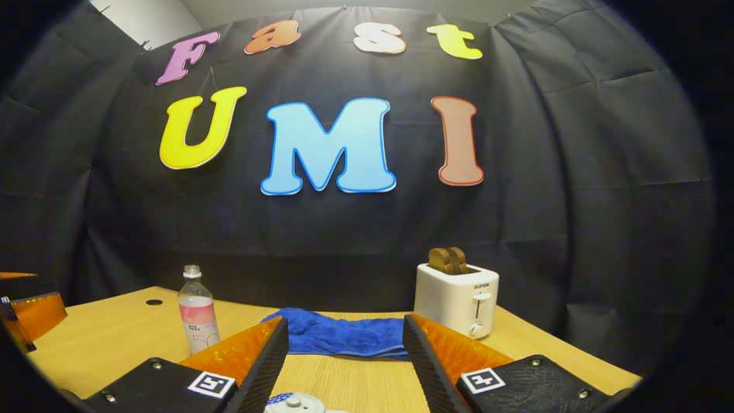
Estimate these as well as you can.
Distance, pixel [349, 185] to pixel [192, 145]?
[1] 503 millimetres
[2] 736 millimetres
1
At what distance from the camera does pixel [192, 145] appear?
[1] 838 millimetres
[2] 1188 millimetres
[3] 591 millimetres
3
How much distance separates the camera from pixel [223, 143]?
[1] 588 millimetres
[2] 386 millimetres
1
